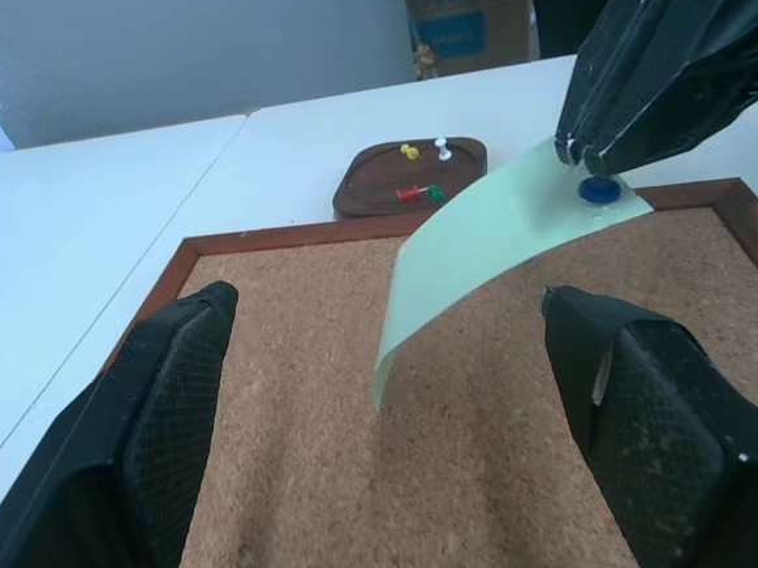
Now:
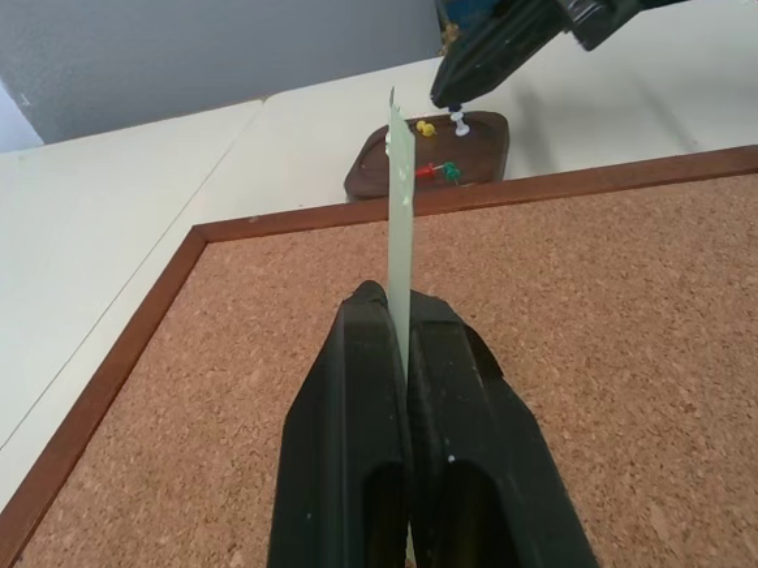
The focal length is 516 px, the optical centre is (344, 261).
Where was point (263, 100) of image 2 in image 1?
[247, 115]
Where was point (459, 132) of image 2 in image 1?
[442, 157]
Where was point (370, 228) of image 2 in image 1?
[360, 246]
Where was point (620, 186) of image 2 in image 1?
hidden
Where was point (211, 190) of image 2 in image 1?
[198, 203]
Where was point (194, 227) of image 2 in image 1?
[185, 240]
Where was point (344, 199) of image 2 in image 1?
[332, 217]
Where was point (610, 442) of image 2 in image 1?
hidden
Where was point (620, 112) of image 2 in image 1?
hidden
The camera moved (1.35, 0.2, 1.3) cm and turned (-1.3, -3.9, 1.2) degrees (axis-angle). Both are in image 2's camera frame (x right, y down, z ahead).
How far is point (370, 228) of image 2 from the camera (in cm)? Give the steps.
Match in image 1: (360, 246)
Lens distortion: small
With the camera's turn undone = (360, 246) rotated by (1.3, 3.9, -1.2) degrees = (395, 233)
Parallax in x = 395 - 370 = 25 px
Pixels from centre = 395 - 344 = 51 px
Depth = (focal length · move right - pixels from centre · move ahead) / parallax = (516 · 1.35 - 51 · 1.3) / 25 = (696.6 - 66.3) / 25 = 630.3 / 25 = 25.2 cm
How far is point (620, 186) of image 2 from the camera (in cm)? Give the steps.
Match in image 1: hidden, so can't triangulate
Estimated depth ≈ 22.1 cm
